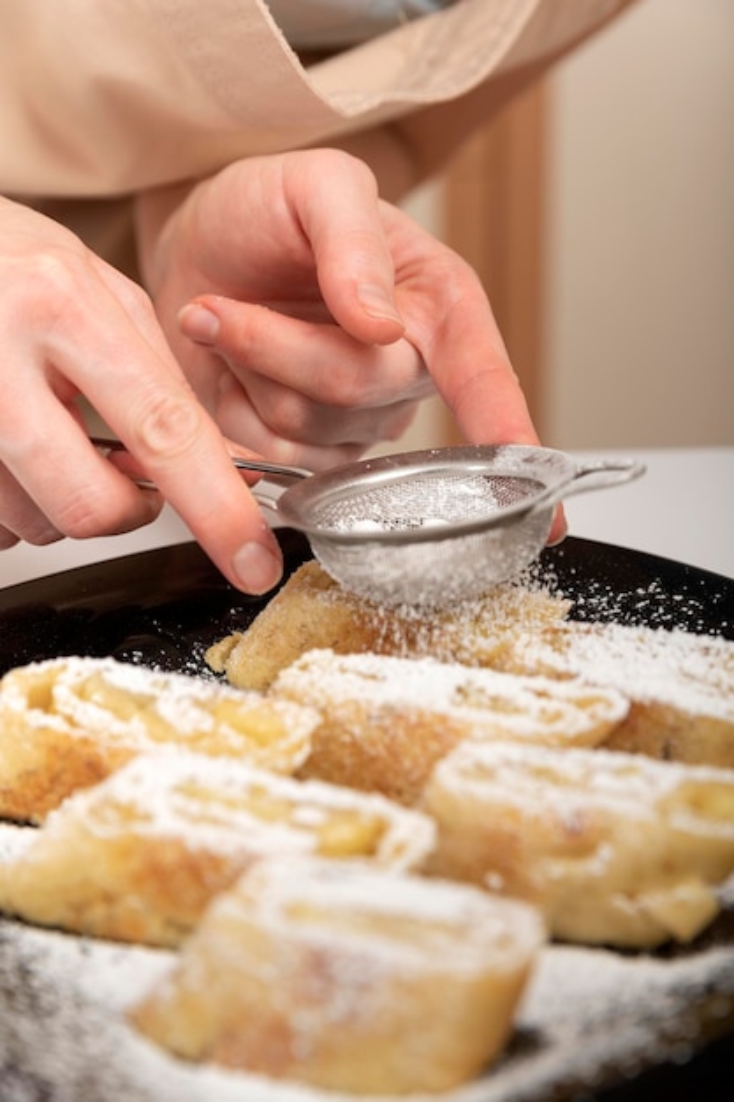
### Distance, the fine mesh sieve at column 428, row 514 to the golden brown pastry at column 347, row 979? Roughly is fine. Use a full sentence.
The segment joining the fine mesh sieve at column 428, row 514 and the golden brown pastry at column 347, row 979 has a length of 17 cm.

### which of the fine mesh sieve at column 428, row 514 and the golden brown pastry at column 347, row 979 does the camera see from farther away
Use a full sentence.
Out of the fine mesh sieve at column 428, row 514 and the golden brown pastry at column 347, row 979, the one further from the camera is the fine mesh sieve.

